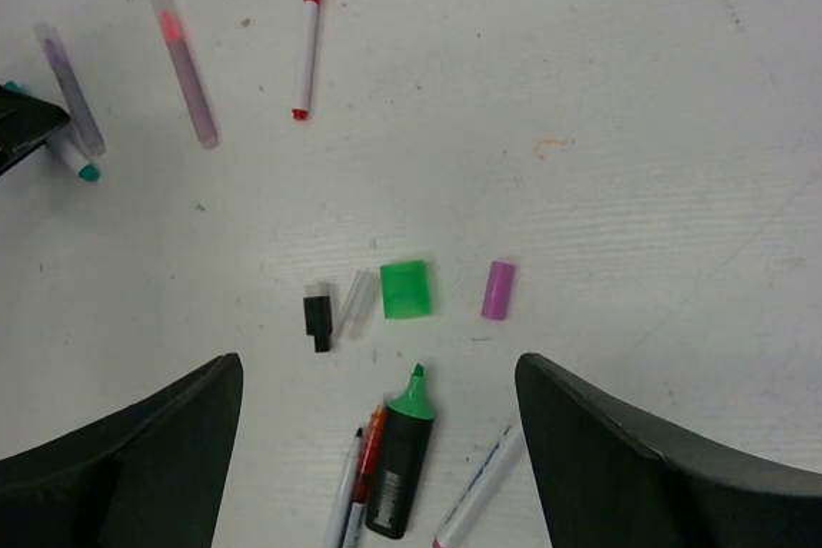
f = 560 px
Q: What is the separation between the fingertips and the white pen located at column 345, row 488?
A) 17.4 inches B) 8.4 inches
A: B) 8.4 inches
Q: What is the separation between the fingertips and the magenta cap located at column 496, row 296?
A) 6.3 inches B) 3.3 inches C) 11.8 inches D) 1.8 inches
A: A) 6.3 inches
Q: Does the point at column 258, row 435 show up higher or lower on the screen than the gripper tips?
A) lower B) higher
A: A) lower
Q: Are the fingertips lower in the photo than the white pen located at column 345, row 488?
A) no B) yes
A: A) no
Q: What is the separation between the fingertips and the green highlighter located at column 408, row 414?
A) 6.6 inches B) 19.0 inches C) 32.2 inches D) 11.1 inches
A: A) 6.6 inches
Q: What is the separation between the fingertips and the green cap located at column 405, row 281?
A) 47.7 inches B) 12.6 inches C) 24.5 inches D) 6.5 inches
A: D) 6.5 inches
